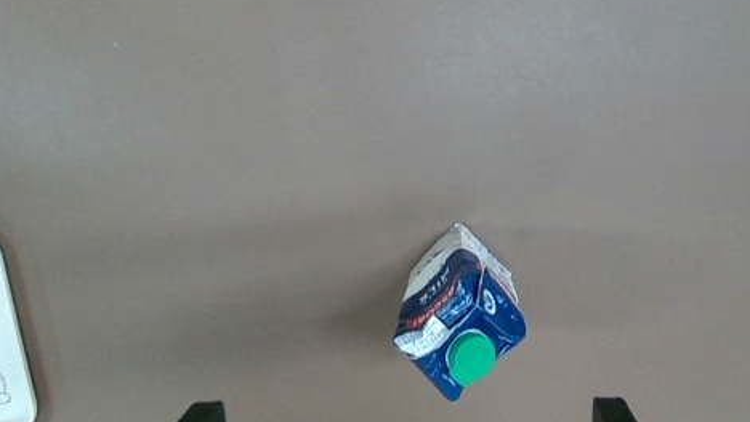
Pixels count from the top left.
The photo places the green cap at a depth of 41.9 cm.
The green cap is approximately 3.4 cm in width.
